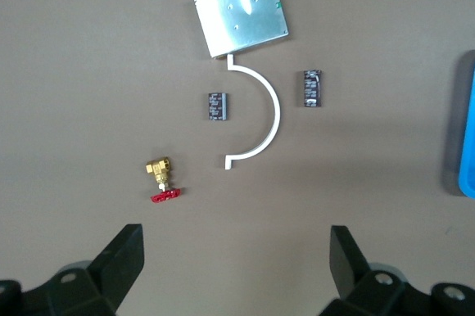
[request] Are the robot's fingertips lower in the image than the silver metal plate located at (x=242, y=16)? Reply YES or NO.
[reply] YES
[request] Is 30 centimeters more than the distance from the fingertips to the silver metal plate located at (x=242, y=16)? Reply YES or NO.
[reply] NO
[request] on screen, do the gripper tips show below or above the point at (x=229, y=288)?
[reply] above
